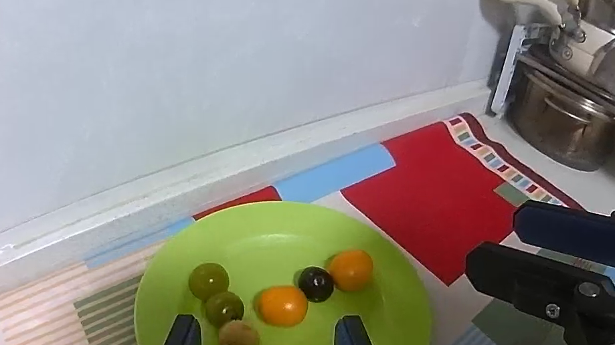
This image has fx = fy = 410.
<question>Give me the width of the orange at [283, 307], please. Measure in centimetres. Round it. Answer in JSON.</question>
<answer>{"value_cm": 4}</answer>
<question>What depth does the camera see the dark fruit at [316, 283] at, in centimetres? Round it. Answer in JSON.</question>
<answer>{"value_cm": 30}</answer>
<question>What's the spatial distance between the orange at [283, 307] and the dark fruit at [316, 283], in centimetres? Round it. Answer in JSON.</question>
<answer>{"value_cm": 4}</answer>
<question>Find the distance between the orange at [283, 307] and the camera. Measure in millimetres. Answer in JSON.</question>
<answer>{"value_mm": 282}</answer>
